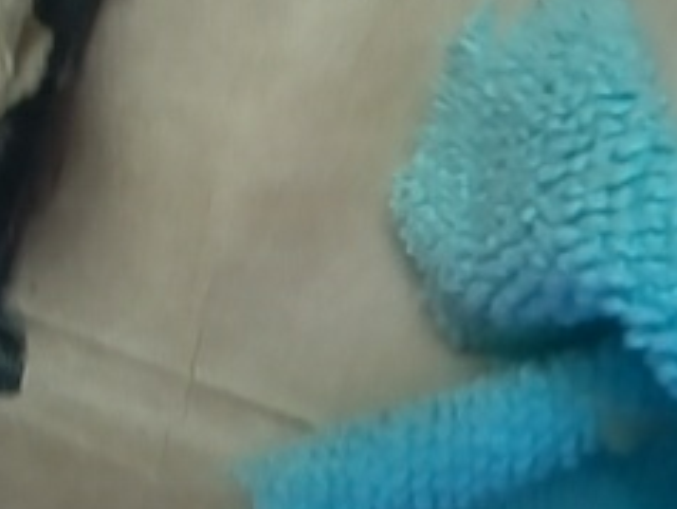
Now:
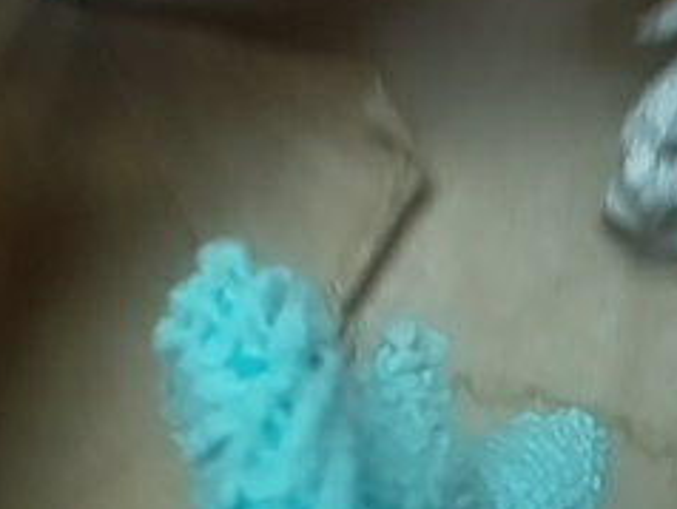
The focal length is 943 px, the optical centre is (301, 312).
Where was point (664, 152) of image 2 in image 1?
out of view
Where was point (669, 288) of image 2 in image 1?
out of view
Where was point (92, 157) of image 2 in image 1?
out of view
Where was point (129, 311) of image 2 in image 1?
out of view
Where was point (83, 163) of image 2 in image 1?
out of view
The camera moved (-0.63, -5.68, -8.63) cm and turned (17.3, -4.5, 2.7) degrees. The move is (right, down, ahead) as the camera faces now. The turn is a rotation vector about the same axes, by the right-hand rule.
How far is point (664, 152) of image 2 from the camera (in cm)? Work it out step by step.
Same point in image 1: out of view, so can't triangulate
Estimated depth: about 16.3 cm
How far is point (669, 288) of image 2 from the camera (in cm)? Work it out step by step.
Same point in image 1: out of view, so can't triangulate
Estimated depth: about 19.3 cm
